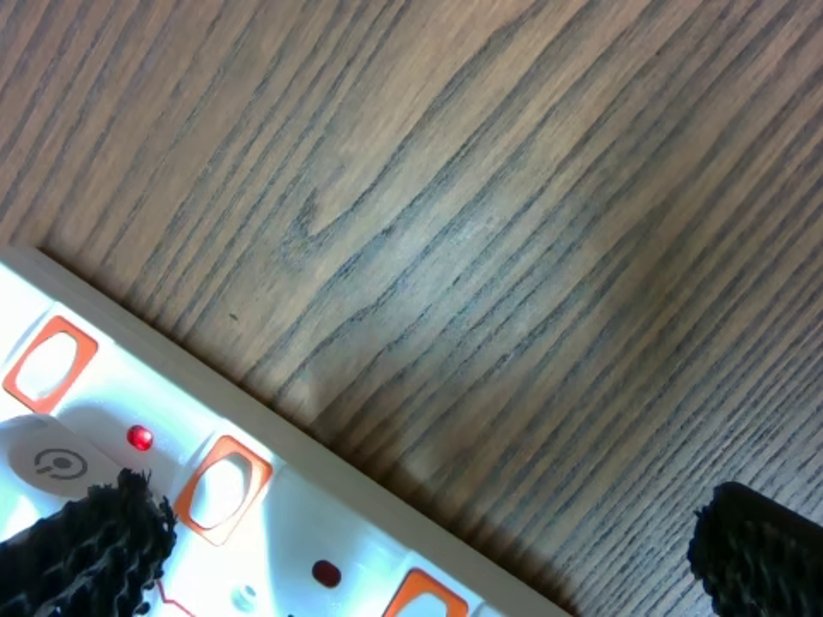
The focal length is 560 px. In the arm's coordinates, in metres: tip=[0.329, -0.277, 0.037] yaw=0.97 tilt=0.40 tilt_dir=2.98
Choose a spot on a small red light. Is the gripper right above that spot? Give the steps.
Small red light: pixel (139, 436)
Spot straight below the gripper: (472, 432)
Gap right in the picture ≈ -0.076 m
Gap up in the picture ≈ 0.001 m
Picture right, in the arm's axes = (cos(yaw), sin(yaw)) = (cos(0.97), sin(0.97)) = (0.565, 0.825)
Picture up, in the arm's axes = (-sin(yaw), cos(yaw)) = (-0.825, 0.565)
Move = gap right * picture right + gap up * picture up = -0.076 * (0.565, 0.825) + 0.001 * (-0.825, 0.565) = (-0.044, -0.062) m
Target = tip + move = (0.329, -0.277) + (-0.044, -0.062) = (0.285, -0.339) m
Distance to move = sqrt((-0.044)^2 + (-0.062)^2) = 0.076 m
Lined up (within 0.02 m)? 0.076 >= 0.02, so no
